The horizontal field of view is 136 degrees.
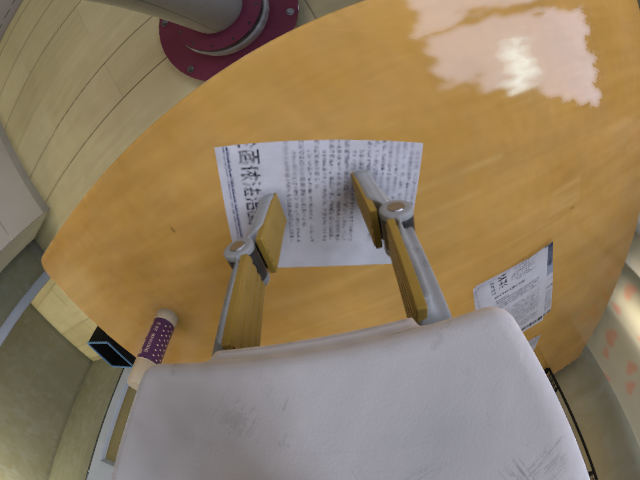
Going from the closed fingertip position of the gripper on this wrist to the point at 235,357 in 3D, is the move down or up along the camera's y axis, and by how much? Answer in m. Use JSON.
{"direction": "down", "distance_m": 0.049}

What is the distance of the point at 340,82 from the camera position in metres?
0.145

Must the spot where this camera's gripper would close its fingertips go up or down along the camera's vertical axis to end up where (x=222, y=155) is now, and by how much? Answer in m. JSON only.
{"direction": "up", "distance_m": 0.037}

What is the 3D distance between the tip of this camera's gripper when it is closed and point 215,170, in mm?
77

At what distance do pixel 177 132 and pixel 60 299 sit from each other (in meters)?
2.336

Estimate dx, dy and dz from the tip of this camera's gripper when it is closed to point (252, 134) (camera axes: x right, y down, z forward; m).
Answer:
(-0.042, -0.049, -0.010)

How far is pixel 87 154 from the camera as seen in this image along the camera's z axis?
0.848 metres

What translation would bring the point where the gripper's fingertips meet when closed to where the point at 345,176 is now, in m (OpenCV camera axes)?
(0.019, -0.024, 0.008)

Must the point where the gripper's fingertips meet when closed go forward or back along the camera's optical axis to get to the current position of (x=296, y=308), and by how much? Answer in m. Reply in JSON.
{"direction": "forward", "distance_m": 0.079}

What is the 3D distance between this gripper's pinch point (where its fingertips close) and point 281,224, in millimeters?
28

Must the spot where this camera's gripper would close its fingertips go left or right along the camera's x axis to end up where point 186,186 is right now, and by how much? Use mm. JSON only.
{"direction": "left", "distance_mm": 97}

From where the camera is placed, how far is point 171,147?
6.34 inches

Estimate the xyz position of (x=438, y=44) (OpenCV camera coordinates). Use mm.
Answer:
(76, -125, 129)

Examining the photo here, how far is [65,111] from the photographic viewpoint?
718 mm

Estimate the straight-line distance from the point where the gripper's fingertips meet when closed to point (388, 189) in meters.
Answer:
0.055

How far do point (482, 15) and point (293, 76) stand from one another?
13.9cm

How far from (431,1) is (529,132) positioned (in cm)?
12.6

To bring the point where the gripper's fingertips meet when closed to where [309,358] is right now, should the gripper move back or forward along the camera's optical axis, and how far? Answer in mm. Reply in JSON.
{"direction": "back", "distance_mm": 120}

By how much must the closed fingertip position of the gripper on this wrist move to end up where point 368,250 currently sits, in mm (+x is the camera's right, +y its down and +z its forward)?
(40, 28, 43)

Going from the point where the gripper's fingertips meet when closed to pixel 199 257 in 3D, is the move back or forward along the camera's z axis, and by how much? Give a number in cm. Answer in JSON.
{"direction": "forward", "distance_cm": 4.2}
